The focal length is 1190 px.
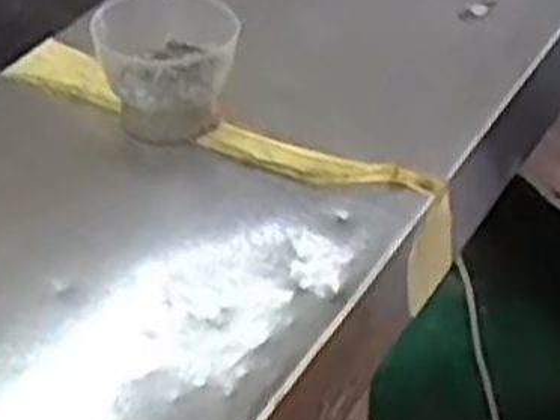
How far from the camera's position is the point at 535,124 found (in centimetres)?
66.8

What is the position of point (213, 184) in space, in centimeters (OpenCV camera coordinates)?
(-2.9, -1.1, 52.3)

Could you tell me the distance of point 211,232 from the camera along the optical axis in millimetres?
497

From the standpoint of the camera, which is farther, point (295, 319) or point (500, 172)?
point (500, 172)

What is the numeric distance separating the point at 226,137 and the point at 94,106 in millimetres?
68

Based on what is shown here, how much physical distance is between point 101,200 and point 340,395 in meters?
0.136

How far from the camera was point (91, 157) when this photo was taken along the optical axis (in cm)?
54.3

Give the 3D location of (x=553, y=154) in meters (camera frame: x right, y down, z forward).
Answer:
(0.326, -0.067, 1.399)

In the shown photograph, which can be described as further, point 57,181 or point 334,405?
point 57,181

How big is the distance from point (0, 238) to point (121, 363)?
87 millimetres

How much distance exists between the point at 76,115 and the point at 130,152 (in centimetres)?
3.7

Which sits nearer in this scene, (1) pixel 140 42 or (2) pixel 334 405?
(2) pixel 334 405

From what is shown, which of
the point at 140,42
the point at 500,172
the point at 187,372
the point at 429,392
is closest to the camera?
the point at 187,372

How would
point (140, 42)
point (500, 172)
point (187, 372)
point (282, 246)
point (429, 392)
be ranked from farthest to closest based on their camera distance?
1. point (429, 392)
2. point (500, 172)
3. point (140, 42)
4. point (282, 246)
5. point (187, 372)

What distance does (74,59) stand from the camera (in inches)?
23.12

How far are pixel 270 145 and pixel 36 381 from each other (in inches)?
6.09

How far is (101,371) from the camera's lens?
1.463ft

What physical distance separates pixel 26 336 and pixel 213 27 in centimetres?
17.3

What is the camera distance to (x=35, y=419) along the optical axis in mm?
431

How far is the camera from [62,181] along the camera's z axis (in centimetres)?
52.8

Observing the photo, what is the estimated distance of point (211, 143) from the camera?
54.3cm

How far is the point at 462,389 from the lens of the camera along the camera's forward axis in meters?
1.237

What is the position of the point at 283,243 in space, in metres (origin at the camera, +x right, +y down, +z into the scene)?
(0.002, 0.014, 0.489)
